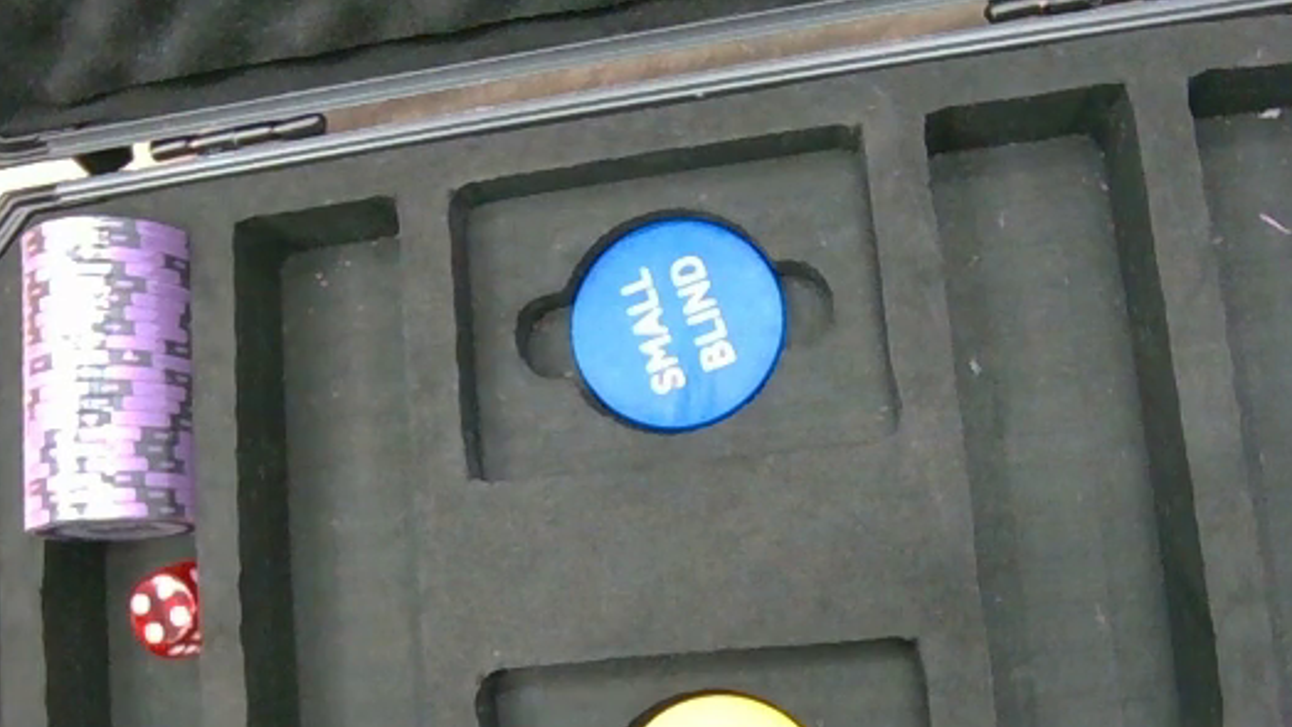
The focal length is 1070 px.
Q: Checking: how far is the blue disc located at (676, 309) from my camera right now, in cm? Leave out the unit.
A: 24.3
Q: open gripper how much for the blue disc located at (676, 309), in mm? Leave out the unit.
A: 49
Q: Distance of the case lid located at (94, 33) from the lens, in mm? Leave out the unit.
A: 247
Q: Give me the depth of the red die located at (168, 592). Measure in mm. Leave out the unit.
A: 244
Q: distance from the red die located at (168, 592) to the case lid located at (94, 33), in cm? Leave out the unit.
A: 13.2
